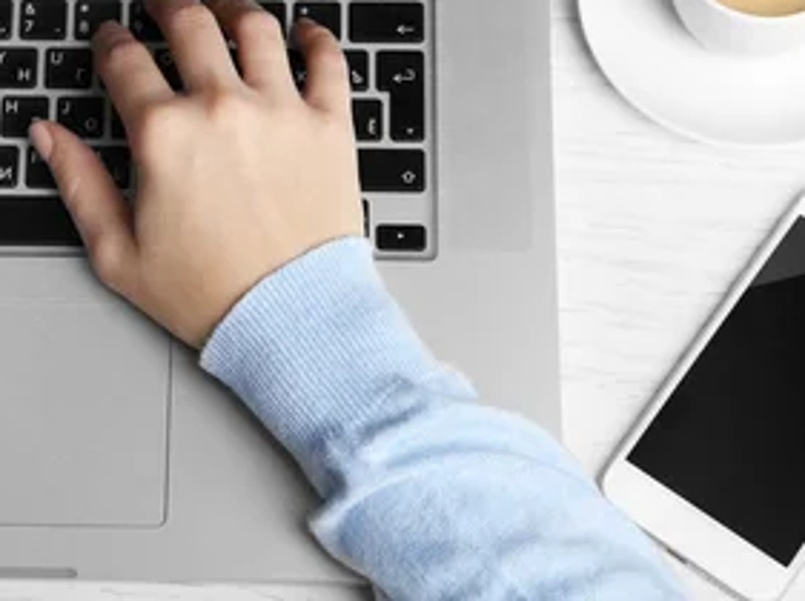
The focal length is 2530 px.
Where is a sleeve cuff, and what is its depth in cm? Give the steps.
Pixel: (322, 353)
Edge pixels: (201, 353), (459, 376)
Apparent span = sqrt((459 - 201)**2 + (376 - 353)**2) = 259 px
Physical span ~ 8.5 cm
Depth = focal length * physical span / apparent span = 2530 * 8.5 / 259 = 83.0 cm
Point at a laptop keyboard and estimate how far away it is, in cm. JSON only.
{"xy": [27, 72], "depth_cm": 88.1}
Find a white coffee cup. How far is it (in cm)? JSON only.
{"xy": [783, 27], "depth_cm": 83.4}
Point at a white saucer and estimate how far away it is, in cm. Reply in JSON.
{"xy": [720, 78], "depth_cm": 86.5}
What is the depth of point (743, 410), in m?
0.840
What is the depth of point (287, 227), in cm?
84.4
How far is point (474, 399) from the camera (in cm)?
82.4
